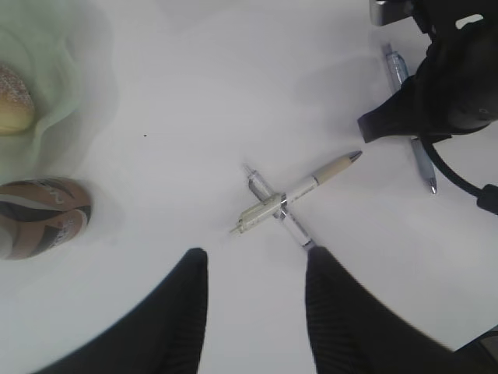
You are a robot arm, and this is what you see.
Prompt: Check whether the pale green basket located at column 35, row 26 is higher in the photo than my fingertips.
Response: Yes.

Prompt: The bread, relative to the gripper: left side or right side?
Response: Left.

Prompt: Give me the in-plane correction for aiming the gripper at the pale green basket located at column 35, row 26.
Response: 19.4 centimeters left, then 7.2 centimeters up.

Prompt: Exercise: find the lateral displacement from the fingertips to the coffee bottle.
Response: 14.8 centimeters left.

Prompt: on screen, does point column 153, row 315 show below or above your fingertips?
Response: Below.

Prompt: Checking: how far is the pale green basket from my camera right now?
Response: Approx. 34.3 centimeters.

